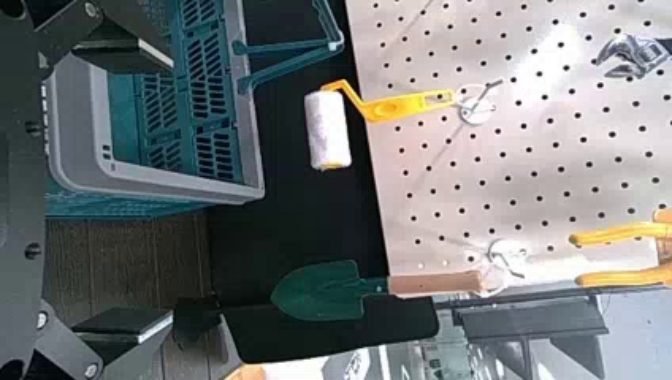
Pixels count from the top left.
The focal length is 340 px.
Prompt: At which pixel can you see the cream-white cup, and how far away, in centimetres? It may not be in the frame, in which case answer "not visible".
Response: not visible

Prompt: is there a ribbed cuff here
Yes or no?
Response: No.

